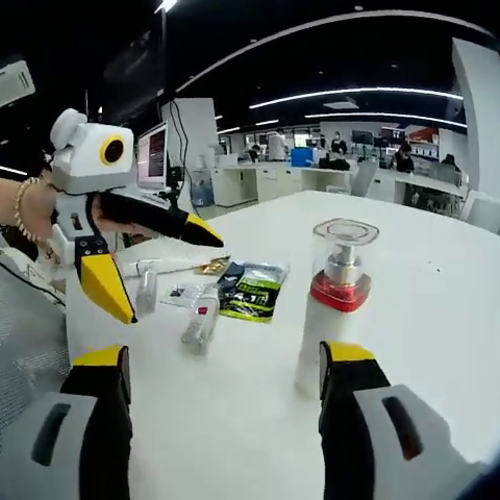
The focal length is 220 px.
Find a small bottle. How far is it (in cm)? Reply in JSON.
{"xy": [198, 335], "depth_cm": 24.4}
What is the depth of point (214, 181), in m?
3.813
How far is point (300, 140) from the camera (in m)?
5.199
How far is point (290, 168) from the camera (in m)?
2.567
